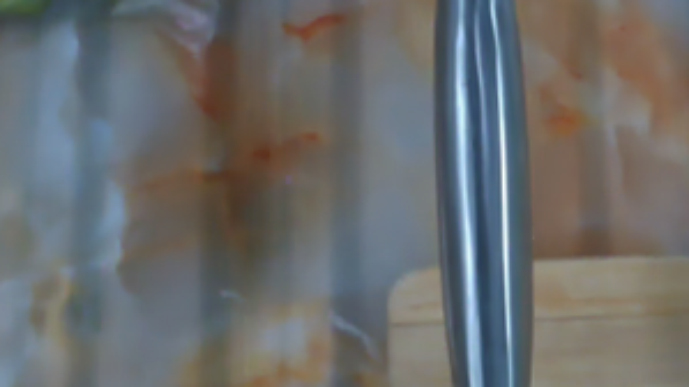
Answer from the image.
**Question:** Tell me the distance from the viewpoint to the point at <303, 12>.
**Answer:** Somewhere near 35.5 cm.

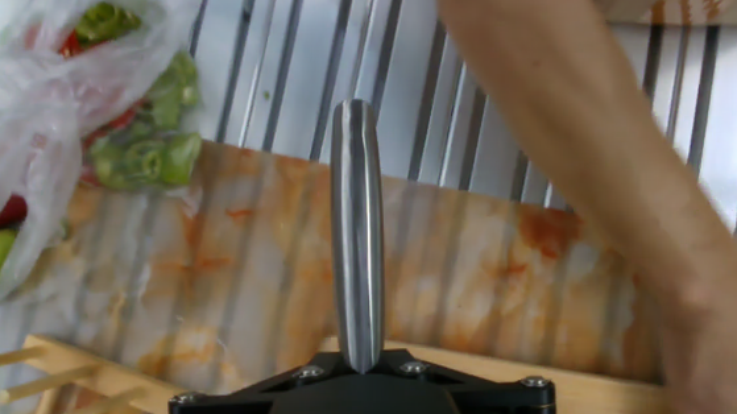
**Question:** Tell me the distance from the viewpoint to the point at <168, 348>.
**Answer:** Somewhere near 46.9 cm.

